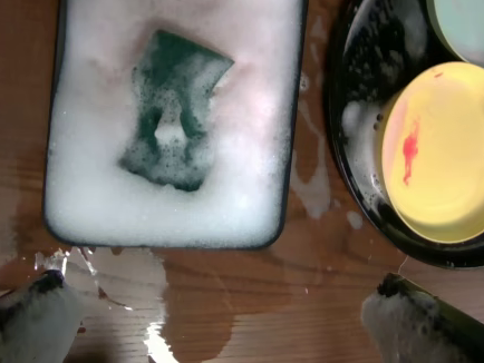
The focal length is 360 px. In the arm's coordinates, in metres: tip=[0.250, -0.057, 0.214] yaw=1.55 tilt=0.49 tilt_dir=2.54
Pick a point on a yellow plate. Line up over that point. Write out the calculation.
Yellow plate: pixel (454, 136)
Spot straight below the gripper: (151, 196)
Error right in the image ~ 0.324 m
Error up in the image ~ 0.052 m
Image right, in the arm's axes = (cos(yaw), sin(yaw)) = (cos(1.55), sin(1.55)) = (0.021, 1.000)
Image up, in the arm's axes = (-sin(yaw), cos(yaw)) = (-1.000, 0.021)
Move = error right * image right + error up * image up = 0.324 * (0.021, 1.000) + 0.052 * (-1.000, 0.021) = (-0.045, 0.325) m
Goal = tip + move = (0.250, -0.057) + (-0.045, 0.325) = (0.205, 0.268) m
Distance to move = sqrt((-0.045)**2 + 0.325**2) = 0.328 m
Lined up already (within 0.02 m)? 0.328 >= 0.02, so no
